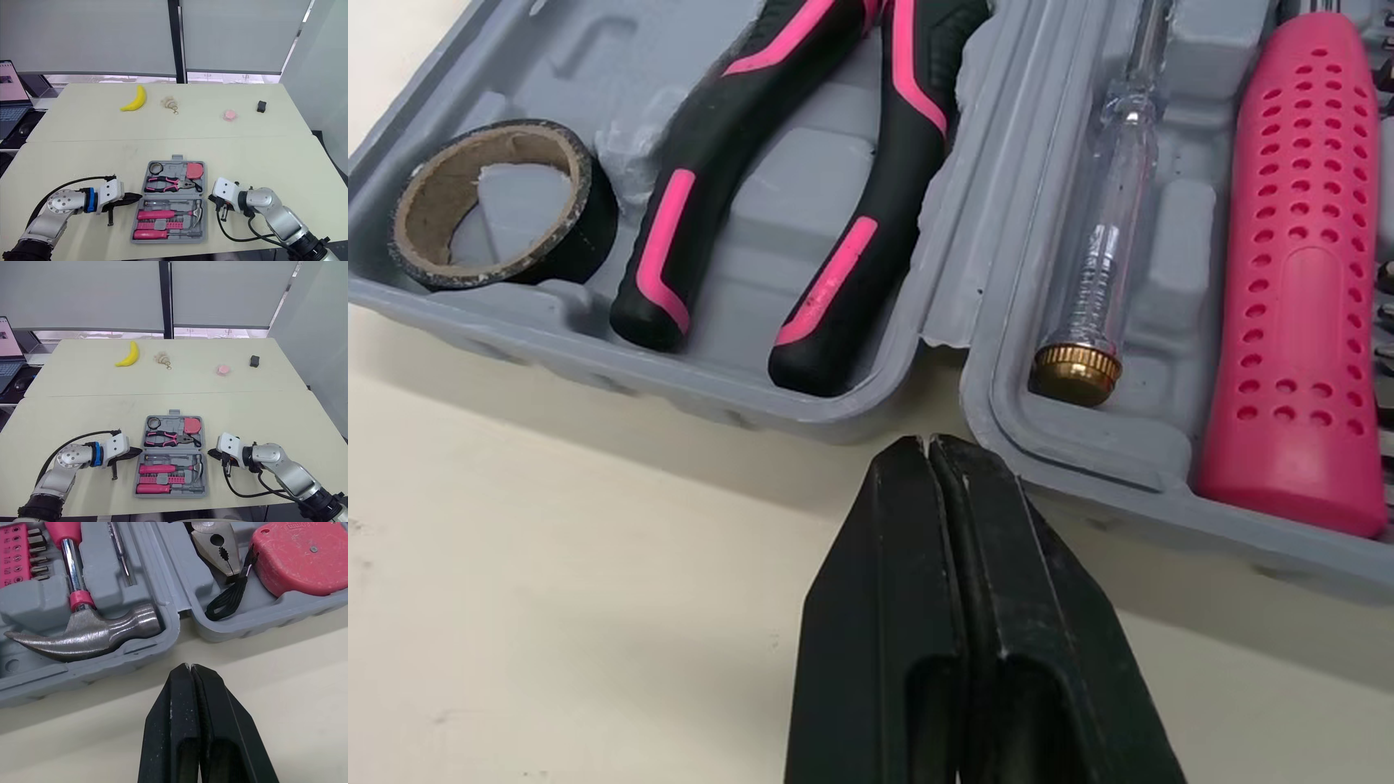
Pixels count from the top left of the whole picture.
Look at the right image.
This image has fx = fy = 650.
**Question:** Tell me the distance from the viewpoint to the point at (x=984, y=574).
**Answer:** Roughly 6.3 cm.

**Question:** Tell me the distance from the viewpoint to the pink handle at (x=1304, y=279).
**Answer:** Roughly 10.2 cm.

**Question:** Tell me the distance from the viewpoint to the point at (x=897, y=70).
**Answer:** Roughly 12.5 cm.

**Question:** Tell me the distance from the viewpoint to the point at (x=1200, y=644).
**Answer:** Roughly 9.6 cm.

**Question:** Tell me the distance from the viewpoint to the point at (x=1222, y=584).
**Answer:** Roughly 9.9 cm.

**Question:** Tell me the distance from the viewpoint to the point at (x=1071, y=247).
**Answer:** Roughly 11.2 cm.

